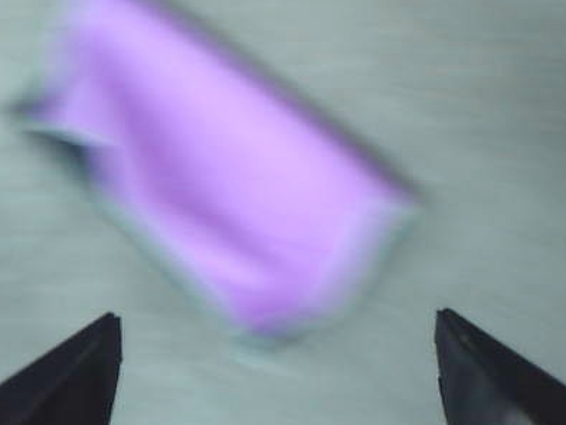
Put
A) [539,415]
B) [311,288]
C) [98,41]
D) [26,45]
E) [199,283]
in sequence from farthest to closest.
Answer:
[26,45], [98,41], [199,283], [311,288], [539,415]

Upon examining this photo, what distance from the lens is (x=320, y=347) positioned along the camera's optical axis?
1.091 ft

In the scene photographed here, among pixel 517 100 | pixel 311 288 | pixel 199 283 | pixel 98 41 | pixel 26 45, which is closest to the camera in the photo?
pixel 517 100

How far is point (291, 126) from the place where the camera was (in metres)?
0.338

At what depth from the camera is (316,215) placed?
1.083 ft

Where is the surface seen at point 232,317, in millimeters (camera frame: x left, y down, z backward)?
(27, 55, -346)

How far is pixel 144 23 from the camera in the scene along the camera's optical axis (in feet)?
1.225

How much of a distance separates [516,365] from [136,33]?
0.324 m

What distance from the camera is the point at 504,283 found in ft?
0.985

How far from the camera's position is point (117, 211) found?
387 millimetres

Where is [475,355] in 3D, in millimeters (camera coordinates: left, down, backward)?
(-31, 23, -107)

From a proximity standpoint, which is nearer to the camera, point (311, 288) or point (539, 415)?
point (539, 415)

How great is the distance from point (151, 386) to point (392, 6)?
0.794 ft

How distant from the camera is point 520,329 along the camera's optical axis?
297 mm

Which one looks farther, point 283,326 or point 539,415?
point 283,326

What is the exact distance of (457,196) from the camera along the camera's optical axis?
311 millimetres

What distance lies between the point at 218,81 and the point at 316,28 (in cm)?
6.1

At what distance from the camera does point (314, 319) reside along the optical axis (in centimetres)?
33.5

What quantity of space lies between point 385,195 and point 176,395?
157 mm

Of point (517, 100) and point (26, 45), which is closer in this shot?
point (517, 100)

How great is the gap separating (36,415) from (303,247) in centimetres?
24.7

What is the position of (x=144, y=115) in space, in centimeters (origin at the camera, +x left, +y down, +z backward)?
(8.0, -5.6, -37.4)
